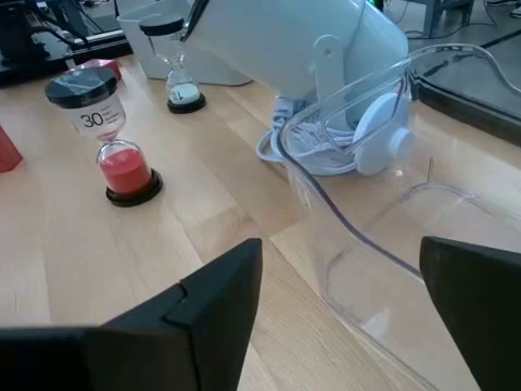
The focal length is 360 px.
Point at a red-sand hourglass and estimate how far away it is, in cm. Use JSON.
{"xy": [80, 90], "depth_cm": 23.7}
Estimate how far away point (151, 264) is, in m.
0.247
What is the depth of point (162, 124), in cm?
40.5
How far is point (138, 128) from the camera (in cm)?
40.1
